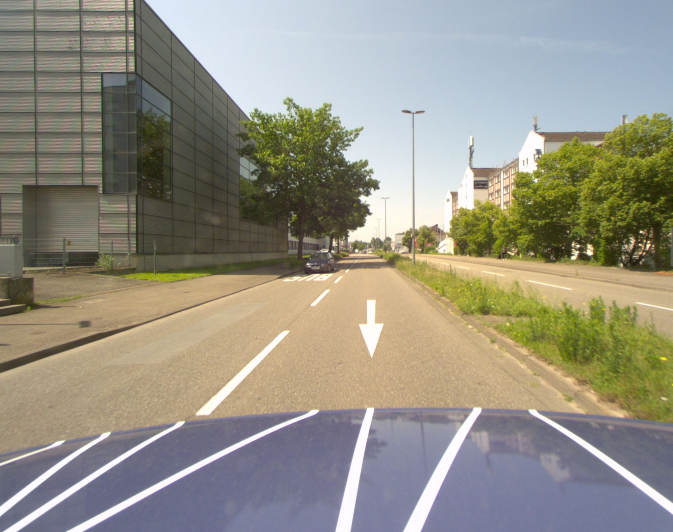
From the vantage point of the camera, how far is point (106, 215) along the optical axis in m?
18.6

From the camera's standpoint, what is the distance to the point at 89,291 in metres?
12.3

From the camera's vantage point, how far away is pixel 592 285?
1293 cm

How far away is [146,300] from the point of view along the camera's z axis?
11.2 metres

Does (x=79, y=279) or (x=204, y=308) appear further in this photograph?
(x=79, y=279)

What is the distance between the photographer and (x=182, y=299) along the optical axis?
11480 millimetres

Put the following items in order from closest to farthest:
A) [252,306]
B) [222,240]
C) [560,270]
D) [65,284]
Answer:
[252,306], [65,284], [560,270], [222,240]

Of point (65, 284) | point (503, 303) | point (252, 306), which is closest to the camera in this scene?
point (503, 303)

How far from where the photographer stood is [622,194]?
53.1 ft

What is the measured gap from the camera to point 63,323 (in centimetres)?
804

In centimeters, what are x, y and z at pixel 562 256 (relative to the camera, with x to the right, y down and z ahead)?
(2194, -92, 2823)

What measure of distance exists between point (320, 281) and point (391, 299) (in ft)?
23.5

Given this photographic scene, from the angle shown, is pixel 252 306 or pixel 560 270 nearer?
pixel 252 306

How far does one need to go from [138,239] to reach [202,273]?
146 inches

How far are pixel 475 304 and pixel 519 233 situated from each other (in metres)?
33.3

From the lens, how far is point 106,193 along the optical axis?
1879 centimetres

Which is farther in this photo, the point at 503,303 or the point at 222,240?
the point at 222,240

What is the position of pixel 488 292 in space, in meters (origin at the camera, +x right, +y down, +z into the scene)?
(3.44, 0.59, 6.78)

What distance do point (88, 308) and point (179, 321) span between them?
130 inches

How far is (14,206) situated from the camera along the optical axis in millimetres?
19159

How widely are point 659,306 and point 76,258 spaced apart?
27787mm

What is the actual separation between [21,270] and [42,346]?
14.0ft

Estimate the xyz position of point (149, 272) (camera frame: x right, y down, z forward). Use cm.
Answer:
(-1063, 30, 1966)
